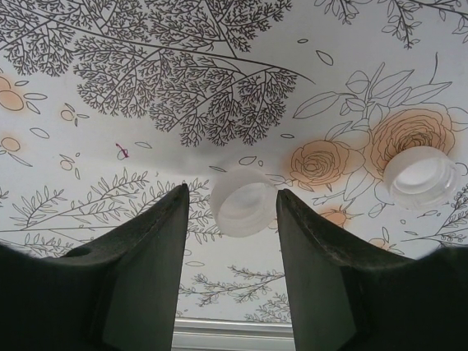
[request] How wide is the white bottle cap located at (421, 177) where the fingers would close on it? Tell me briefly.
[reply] The real width of the white bottle cap located at (421, 177) is roughly 1.1 in.
